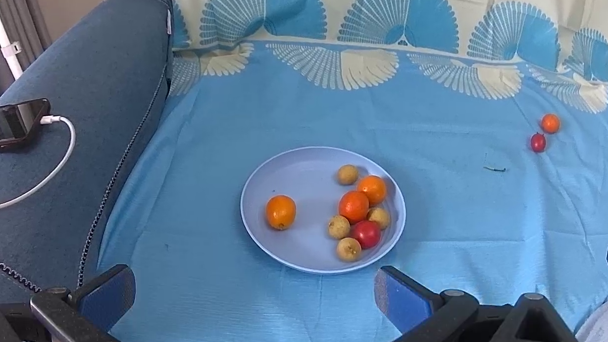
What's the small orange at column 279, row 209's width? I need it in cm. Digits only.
3.4
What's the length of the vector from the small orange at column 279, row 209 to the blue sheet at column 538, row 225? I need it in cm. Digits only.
35.4
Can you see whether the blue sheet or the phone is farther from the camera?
blue sheet
